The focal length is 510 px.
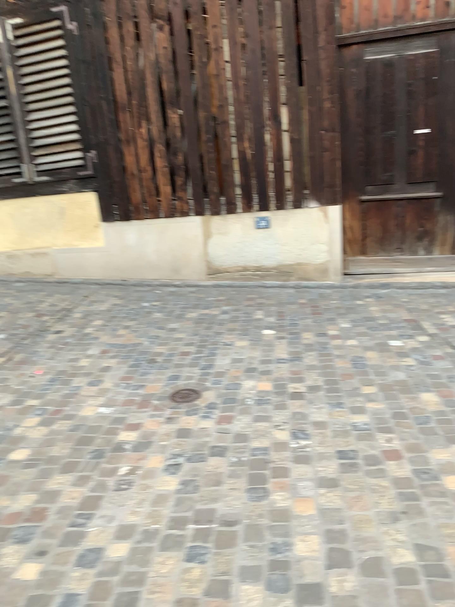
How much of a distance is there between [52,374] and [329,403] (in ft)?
6.19

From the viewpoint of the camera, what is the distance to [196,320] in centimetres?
436

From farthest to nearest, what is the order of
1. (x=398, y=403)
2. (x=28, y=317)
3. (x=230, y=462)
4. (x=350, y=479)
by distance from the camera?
(x=28, y=317) → (x=398, y=403) → (x=230, y=462) → (x=350, y=479)

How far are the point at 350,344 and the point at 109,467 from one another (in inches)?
76.2

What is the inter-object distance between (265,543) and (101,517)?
0.69 m

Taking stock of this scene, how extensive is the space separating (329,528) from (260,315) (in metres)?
2.61

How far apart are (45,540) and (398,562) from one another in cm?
131

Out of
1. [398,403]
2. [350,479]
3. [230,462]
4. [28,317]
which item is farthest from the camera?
[28,317]

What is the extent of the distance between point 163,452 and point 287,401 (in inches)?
30.7

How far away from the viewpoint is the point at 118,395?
10.2ft

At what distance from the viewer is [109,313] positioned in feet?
15.3

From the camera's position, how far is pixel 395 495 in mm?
2018

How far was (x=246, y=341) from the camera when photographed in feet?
12.5

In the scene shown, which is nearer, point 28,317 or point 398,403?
point 398,403

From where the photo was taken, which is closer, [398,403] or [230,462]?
[230,462]

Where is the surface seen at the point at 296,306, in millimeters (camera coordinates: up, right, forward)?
(-38, 613, 4574)

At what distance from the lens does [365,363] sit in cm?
326

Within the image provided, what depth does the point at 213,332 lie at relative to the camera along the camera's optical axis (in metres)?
4.06

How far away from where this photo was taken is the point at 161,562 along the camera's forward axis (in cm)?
180

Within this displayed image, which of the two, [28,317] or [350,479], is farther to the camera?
[28,317]

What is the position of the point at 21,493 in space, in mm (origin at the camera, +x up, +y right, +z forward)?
(-857, -928, 2268)

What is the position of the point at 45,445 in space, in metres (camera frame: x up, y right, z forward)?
(-0.75, -0.95, 2.62)

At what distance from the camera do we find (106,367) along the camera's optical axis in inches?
138
